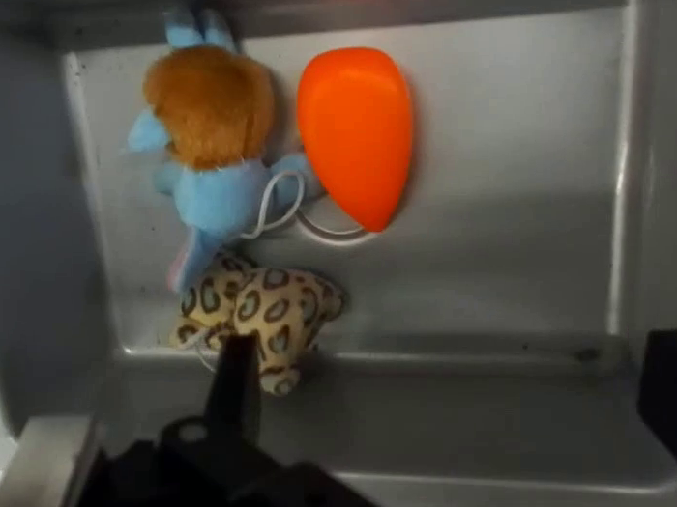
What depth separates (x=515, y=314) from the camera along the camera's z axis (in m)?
0.268

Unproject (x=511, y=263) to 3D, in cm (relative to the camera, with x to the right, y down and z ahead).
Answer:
(6.3, 0.4, 26.2)

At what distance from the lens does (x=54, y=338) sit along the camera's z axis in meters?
0.280

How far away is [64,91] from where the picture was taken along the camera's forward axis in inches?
10.85

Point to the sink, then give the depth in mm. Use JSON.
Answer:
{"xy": [508, 217], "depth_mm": 257}

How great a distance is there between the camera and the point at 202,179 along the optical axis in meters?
0.245

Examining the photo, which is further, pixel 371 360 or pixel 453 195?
pixel 371 360

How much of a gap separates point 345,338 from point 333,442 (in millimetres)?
48

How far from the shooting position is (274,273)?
263mm

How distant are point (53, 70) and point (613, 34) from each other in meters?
0.200

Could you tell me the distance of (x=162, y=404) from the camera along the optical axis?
0.288 metres

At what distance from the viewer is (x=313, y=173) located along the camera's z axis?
10.26 inches

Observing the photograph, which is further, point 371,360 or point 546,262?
point 371,360

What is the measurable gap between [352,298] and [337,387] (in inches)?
1.40

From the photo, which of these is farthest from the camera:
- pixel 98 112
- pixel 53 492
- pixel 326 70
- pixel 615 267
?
pixel 98 112

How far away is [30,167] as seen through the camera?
0.263 metres

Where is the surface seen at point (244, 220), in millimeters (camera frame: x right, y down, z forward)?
(-34, -12, 255)
